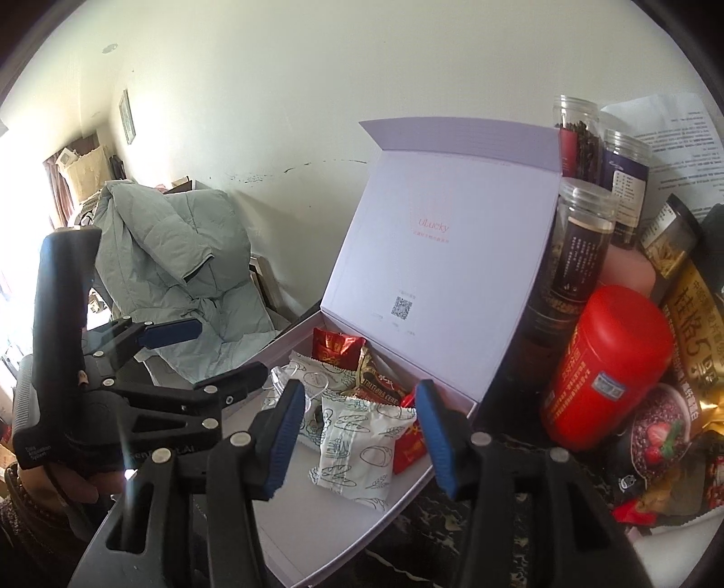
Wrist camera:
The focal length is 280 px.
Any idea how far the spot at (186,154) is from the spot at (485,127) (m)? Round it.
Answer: 1.08 meters
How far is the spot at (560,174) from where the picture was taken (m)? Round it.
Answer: 0.18 meters
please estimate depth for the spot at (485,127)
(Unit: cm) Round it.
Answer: 19 centimeters
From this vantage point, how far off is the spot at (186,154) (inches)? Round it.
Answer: 31 inches
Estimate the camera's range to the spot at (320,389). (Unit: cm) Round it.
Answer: 27 centimeters
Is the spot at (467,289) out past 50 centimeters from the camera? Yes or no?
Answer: no
